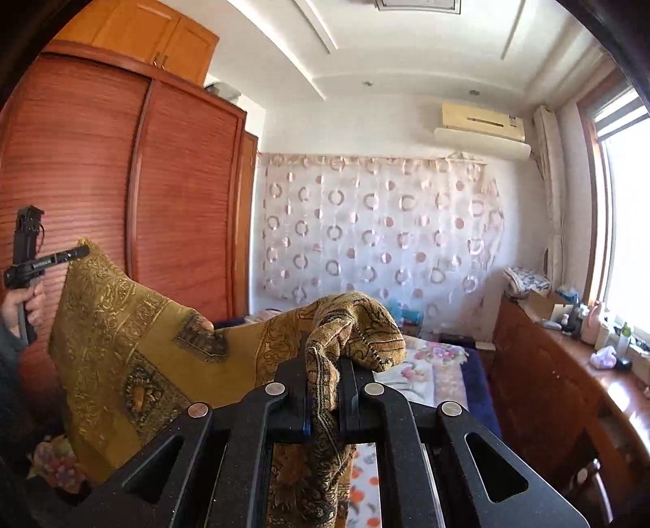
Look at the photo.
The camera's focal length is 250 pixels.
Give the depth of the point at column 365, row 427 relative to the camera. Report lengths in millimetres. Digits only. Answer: 65
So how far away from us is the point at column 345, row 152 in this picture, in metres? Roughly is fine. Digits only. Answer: 2.12
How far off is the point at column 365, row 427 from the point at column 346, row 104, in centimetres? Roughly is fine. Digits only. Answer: 264
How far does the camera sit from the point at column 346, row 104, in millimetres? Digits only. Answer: 2038
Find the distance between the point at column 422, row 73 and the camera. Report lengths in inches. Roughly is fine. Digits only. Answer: 56
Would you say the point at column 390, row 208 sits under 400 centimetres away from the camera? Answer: yes
